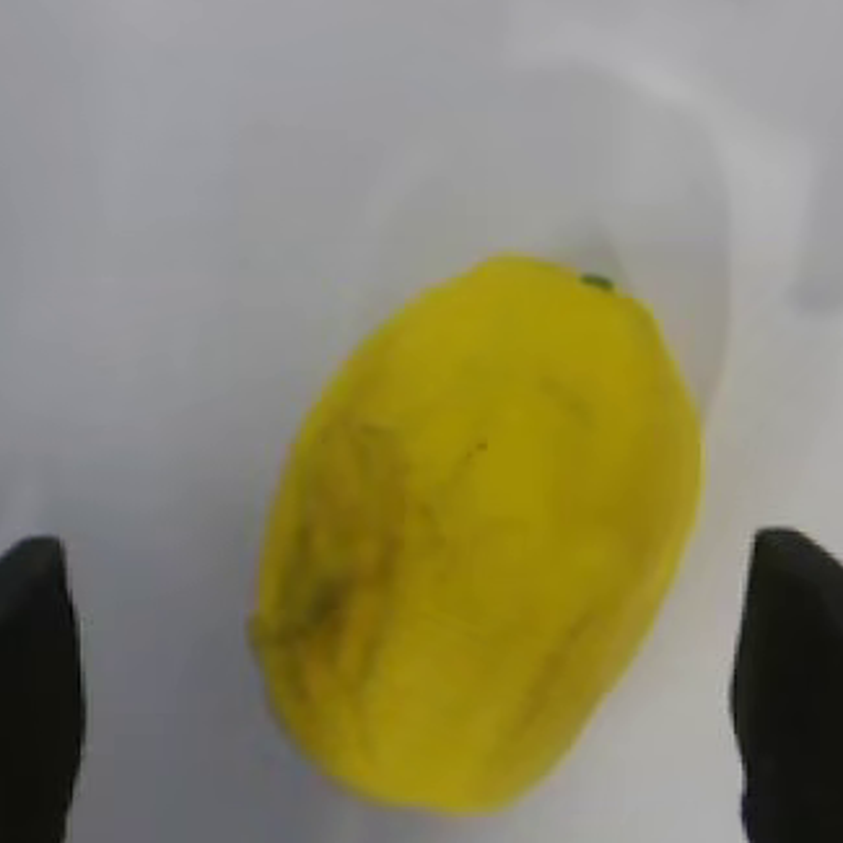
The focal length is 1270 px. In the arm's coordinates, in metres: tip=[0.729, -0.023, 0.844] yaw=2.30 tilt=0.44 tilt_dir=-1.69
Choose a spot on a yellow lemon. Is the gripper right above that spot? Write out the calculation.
Yellow lemon: at (483, 512)
Spot straight below the gripper: (440, 576)
Gap right in the picture ~ 0.005 m
Gap up in the picture ~ 0.007 m
Picture right, in the arm's axes = (cos(yaw), sin(yaw)) = (cos(2.30), sin(2.30)) = (-0.666, 0.746)
Picture up, in the arm's axes = (-sin(yaw), cos(yaw)) = (-0.746, -0.666)
Move = gap right * picture right + gap up * picture up = 0.005 * (-0.666, 0.746) + 0.007 * (-0.746, -0.666) = (-0.009, -0.001) m
Goal = tip + move = (0.729, -0.023) + (-0.009, -0.001) = (0.720, -0.024) m
Distance to move = sqrt((-0.009)**2 + (-0.001)**2) = 0.009 m
Lined up (within 0.02 m)? 0.009 < 0.02, so yes
